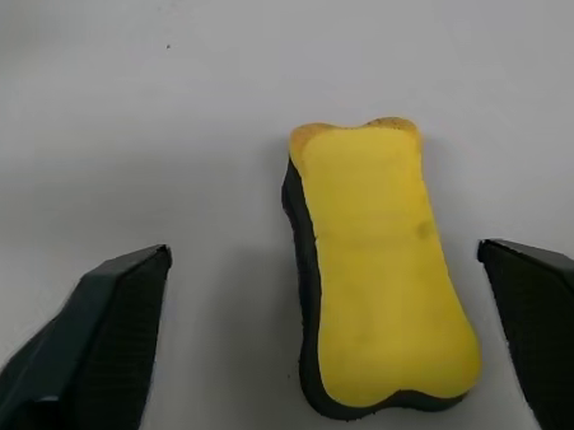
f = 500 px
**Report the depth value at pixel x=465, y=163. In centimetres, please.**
14.9

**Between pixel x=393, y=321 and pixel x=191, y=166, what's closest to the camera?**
pixel x=393, y=321

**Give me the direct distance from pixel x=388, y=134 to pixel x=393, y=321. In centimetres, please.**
5.0

